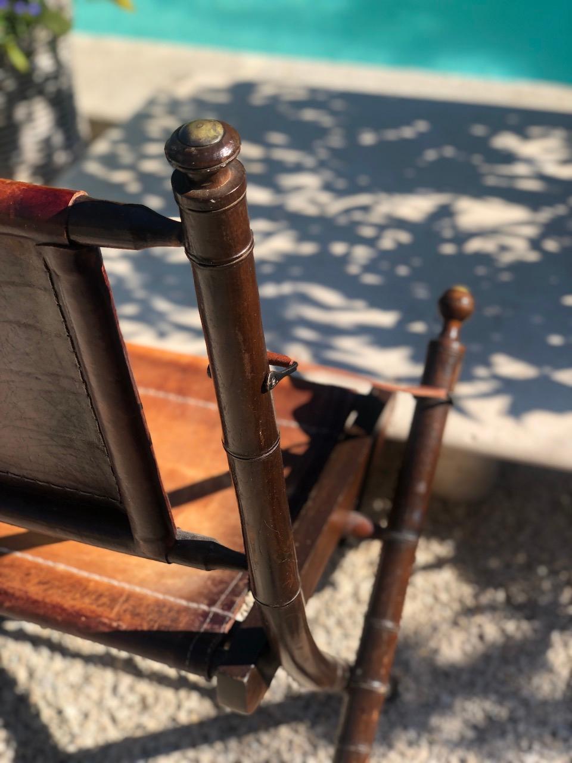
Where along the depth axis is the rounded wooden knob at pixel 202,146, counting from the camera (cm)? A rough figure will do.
67cm.
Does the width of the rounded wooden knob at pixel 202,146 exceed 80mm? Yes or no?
No.
